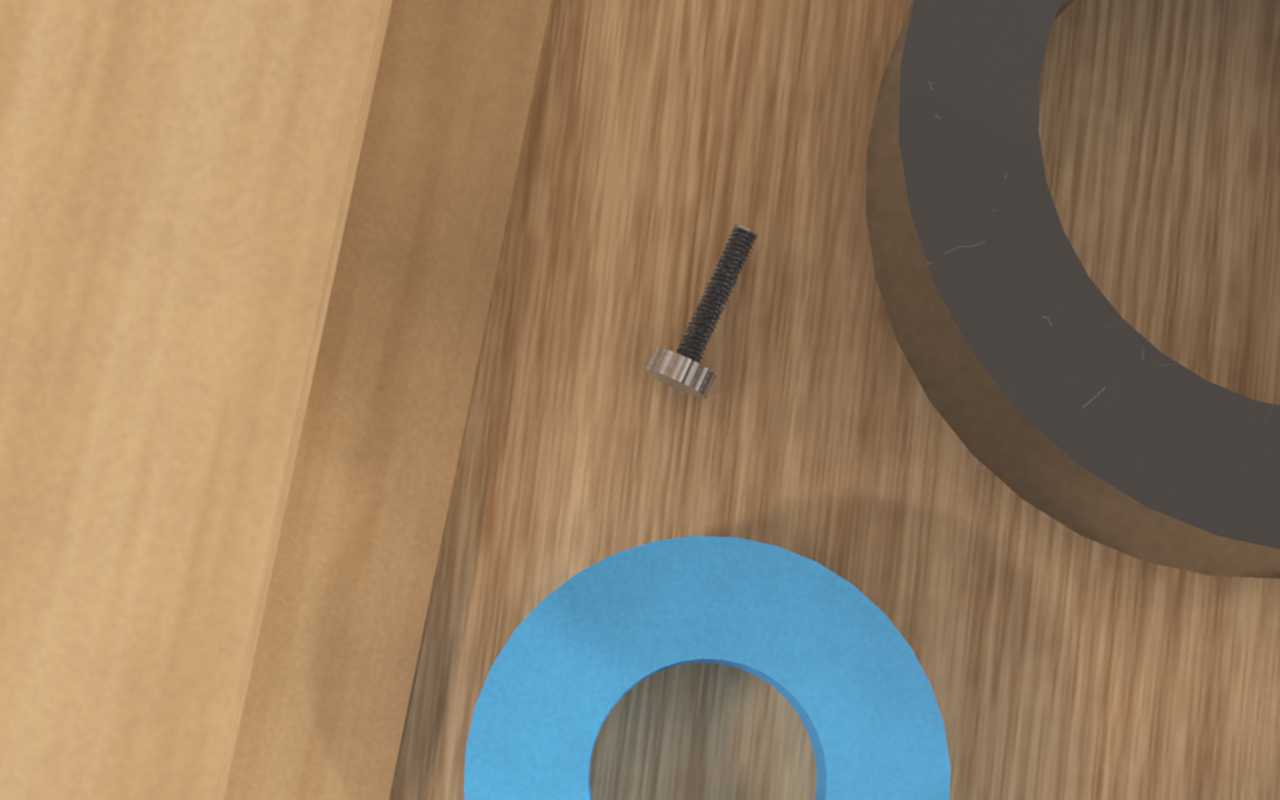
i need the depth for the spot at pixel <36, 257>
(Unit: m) Roughly 0.216 meters.
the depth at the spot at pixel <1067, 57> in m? Estimated at 0.392 meters.
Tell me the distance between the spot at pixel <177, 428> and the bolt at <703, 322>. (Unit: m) Straight line: 0.172 meters.
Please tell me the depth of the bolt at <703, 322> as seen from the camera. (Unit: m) I'd estimate 0.380 meters.
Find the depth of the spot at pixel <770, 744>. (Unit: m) Roughly 0.379 meters.
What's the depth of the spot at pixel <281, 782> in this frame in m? The camera is 0.373 meters from the spot at pixel <281, 782>.
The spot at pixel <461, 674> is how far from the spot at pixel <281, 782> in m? Roughly 0.029 meters.
